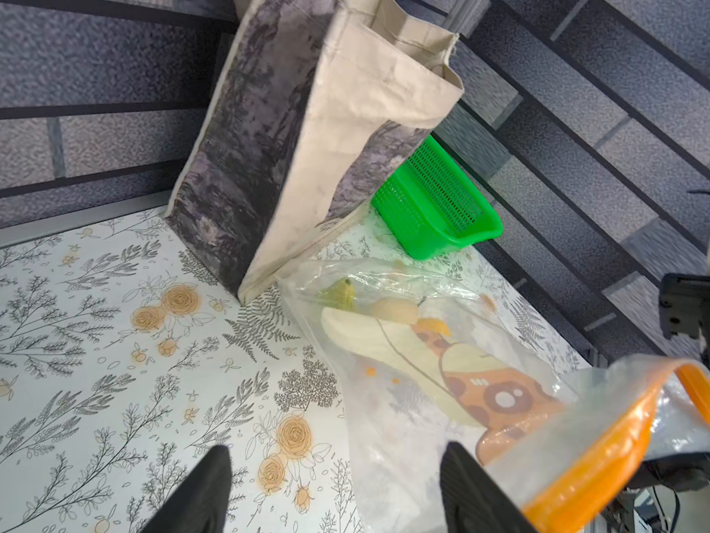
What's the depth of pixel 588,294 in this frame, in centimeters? About 82.3 cm from the camera.
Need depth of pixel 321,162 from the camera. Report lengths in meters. That's 0.350 m.
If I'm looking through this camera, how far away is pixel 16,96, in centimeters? Roughly 27.6 cm.
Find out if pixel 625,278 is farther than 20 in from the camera Yes.
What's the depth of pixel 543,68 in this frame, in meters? Maybe 0.726 m.
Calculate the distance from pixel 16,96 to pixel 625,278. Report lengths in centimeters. About 103.0 cm, straight-line.
